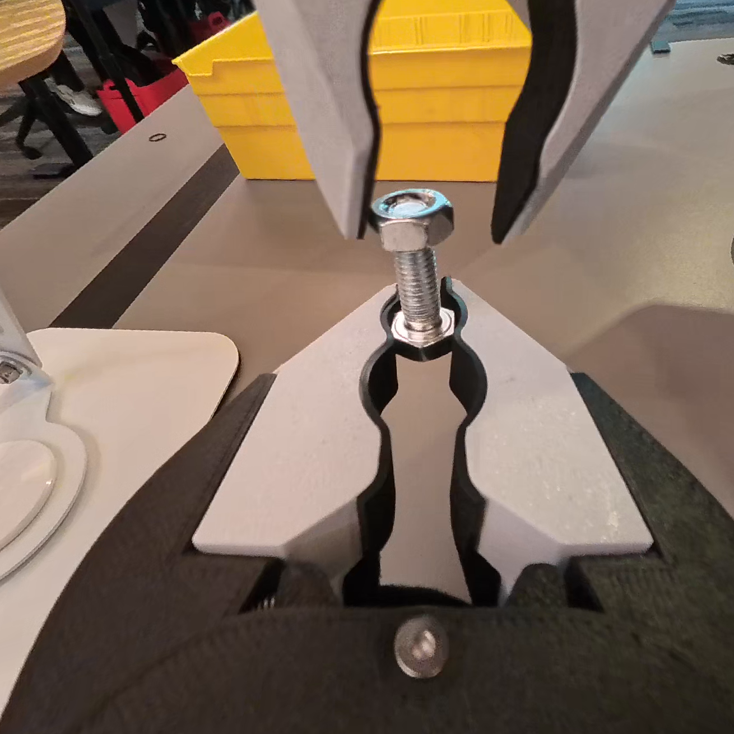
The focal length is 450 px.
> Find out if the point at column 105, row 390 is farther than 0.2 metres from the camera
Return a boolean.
True
